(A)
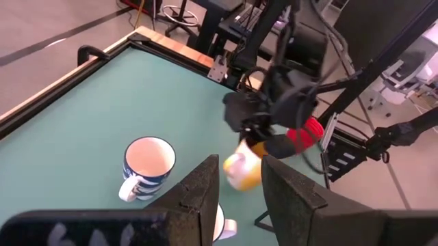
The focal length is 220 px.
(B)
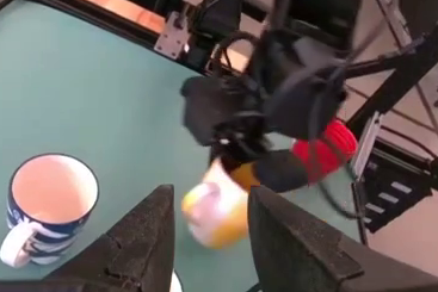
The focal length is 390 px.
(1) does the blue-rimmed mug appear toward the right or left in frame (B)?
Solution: left
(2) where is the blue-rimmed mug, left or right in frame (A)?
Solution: left
